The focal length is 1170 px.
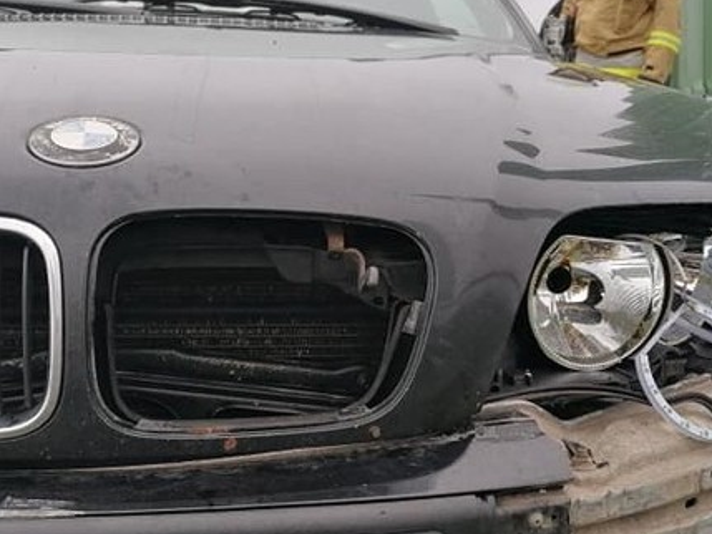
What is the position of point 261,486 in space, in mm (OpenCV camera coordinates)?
(-123, 285, 1506)

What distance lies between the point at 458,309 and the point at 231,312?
346mm

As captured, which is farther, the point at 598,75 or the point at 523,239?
the point at 598,75

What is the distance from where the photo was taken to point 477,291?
5.44ft

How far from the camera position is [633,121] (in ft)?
6.64

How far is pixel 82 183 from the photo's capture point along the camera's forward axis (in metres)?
1.59

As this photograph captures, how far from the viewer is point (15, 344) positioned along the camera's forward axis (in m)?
1.64

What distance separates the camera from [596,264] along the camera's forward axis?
1.78 metres

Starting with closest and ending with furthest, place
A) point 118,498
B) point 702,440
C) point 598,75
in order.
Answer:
1. point 118,498
2. point 702,440
3. point 598,75

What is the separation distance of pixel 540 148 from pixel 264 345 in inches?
20.8

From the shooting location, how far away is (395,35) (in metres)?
2.61

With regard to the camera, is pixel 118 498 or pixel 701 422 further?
pixel 701 422

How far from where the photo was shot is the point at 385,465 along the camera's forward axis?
1566 millimetres

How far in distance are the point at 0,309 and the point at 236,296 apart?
353 mm

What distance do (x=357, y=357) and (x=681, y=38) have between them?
6583mm

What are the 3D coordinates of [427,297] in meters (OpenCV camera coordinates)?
(0.10, 0.04, 1.66)

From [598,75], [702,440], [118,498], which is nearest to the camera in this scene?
[118,498]

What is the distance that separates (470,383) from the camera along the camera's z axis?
5.43ft

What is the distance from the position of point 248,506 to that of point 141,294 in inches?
16.2

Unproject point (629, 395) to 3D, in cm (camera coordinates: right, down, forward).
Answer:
(42, 20, 181)

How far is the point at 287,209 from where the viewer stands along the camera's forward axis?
5.36 ft

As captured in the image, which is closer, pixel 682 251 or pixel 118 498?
pixel 118 498

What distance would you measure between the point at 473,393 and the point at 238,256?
1.30 ft
